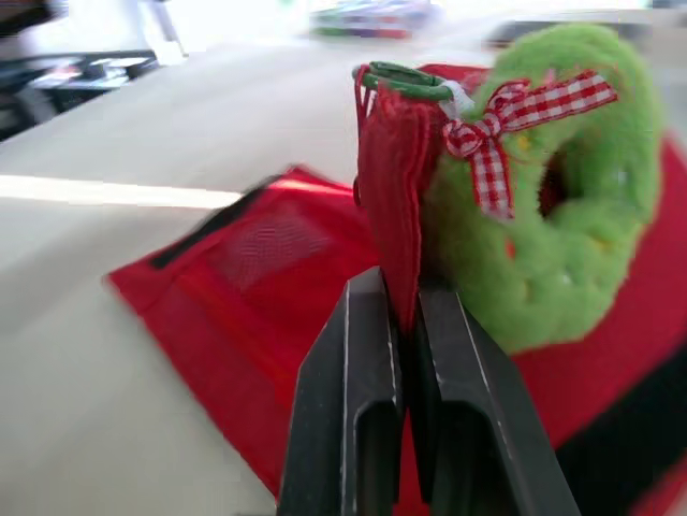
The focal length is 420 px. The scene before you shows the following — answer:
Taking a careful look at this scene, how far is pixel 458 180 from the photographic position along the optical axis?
0.076 meters

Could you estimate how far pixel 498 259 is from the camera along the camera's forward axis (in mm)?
80

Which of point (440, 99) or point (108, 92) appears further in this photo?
point (108, 92)

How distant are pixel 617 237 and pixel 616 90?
0.102ft

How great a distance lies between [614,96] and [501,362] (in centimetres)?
5.8

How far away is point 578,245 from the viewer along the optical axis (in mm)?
89

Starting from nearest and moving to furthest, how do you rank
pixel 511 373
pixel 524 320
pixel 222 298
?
pixel 511 373
pixel 524 320
pixel 222 298

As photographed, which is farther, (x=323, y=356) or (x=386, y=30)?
(x=386, y=30)

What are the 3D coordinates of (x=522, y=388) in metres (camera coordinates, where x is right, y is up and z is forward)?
(0.026, -0.019, 0.061)

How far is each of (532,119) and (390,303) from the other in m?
0.044

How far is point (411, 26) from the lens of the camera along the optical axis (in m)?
0.605

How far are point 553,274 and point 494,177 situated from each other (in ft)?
0.083

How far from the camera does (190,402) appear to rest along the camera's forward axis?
8.48 inches

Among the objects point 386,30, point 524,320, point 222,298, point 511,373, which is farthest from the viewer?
point 386,30

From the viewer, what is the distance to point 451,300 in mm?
72

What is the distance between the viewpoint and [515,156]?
77 mm

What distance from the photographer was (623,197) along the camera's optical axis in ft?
0.303

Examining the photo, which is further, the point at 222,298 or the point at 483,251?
the point at 222,298

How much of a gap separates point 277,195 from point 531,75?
255 mm

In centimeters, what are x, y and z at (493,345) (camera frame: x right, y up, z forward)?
(2.3, -1.4, 6.4)

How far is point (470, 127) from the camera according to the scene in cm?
7.7

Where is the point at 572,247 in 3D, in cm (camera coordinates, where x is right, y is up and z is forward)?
(4.8, 0.2, 8.8)

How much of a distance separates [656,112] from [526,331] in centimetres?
5.5
